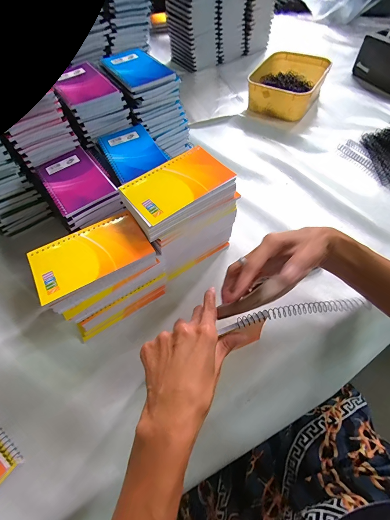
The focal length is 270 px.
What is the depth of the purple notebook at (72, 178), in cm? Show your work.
Edge pixels: (49, 194), (100, 169)
Physical size: about 8.7 cm
Size in the image = sqrt((100 - 49)^2 + (194 - 169)^2) = 57 px
Distance = focal length * physical size / size in the image = 270 * 8.7 / 57 = 41.2 cm
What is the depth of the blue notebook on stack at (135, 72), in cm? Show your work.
Edge pixels: (100, 61), (179, 80)
Physical size: about 14.4 cm
Size in the image = sqrt((179 - 100)^2 + (80 - 61)^2) = 81 px
Distance = focal length * physical size / size in the image = 270 * 14.4 / 81 = 48.0 cm
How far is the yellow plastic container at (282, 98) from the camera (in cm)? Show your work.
Edge pixels: (247, 78), (325, 78)
Physical size: about 19.4 cm
Size in the image = 325 - 247 = 78 px
Distance = focal length * physical size / size in the image = 270 * 19.4 / 78 = 67.2 cm
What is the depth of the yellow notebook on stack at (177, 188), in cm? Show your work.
Edge pixels: (134, 218), (227, 167)
Physical size: about 13.5 cm
Size in the image = sqrt((227 - 134)^2 + (218 - 167)^2) = 106 px
Distance = focal length * physical size / size in the image = 270 * 13.5 / 106 = 34.4 cm
